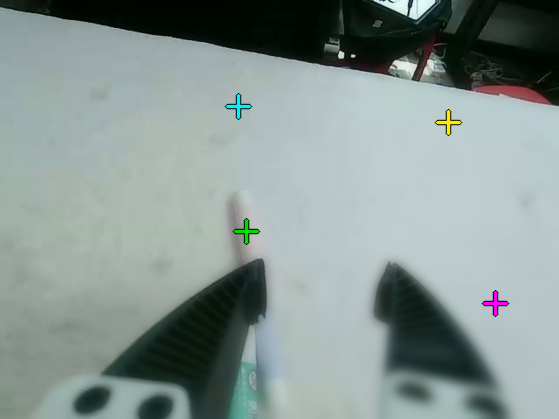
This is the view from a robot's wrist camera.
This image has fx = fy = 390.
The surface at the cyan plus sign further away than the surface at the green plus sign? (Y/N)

Y.

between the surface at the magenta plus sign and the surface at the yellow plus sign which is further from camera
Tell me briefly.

The surface at the yellow plus sign is further.

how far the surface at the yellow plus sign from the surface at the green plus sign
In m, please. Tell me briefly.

Around 0.240 meters.

